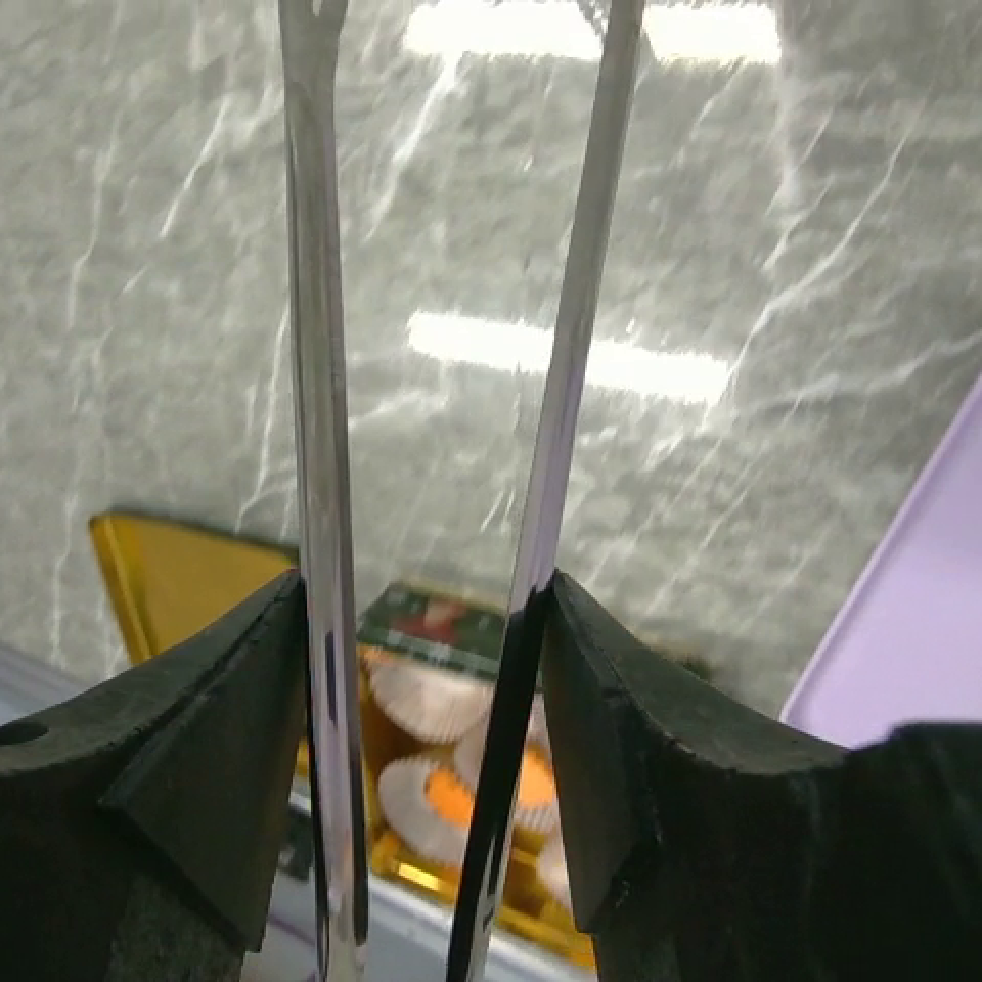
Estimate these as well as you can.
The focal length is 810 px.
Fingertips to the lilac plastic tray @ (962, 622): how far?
Roughly 24.1 centimeters.
